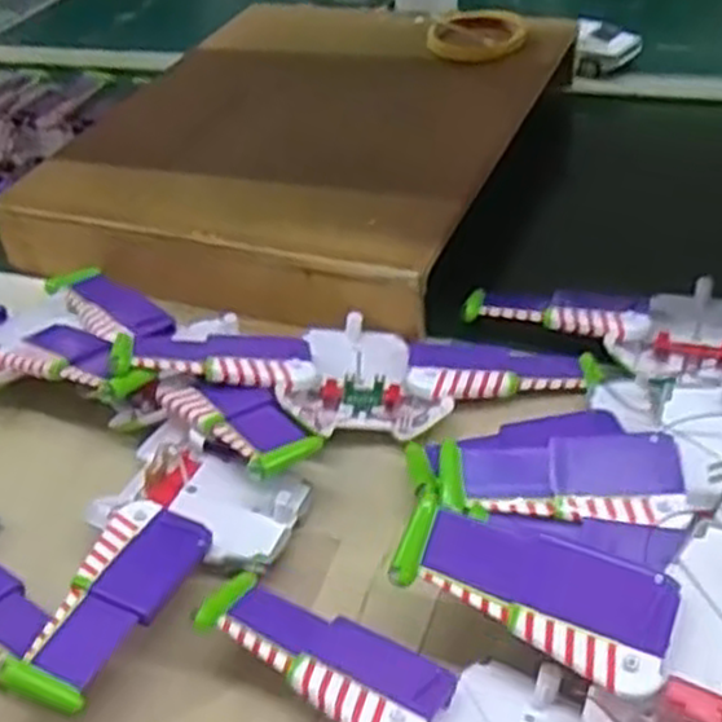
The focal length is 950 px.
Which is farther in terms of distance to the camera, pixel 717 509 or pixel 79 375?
pixel 79 375

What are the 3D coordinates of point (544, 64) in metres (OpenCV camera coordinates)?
(0.162, -0.264, 0.853)

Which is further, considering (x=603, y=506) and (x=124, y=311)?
(x=124, y=311)

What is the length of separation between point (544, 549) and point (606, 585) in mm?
30

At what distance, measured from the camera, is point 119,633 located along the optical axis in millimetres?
434

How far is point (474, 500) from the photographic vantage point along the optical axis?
1.574 ft

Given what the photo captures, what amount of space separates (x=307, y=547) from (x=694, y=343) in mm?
275

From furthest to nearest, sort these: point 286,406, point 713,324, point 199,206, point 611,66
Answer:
point 611,66, point 199,206, point 713,324, point 286,406

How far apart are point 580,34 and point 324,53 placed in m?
0.266

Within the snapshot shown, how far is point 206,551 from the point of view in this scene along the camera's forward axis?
0.485m

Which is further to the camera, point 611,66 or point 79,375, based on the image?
point 611,66

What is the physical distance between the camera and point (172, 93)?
0.847 m

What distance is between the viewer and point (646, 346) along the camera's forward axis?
60.7 cm

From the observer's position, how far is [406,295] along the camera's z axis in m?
0.625

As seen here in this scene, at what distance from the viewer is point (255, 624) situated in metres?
0.435

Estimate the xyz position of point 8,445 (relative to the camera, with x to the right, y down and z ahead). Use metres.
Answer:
(-0.227, 0.055, 0.603)

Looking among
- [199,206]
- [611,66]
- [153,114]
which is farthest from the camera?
[611,66]

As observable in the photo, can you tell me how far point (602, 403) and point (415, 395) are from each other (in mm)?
108

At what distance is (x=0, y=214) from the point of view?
0.739m

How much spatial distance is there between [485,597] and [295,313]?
29.1 cm

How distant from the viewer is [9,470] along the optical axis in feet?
1.921

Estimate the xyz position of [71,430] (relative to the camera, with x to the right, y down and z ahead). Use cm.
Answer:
(-18.7, 4.5, 60.7)

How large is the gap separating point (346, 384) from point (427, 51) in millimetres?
437
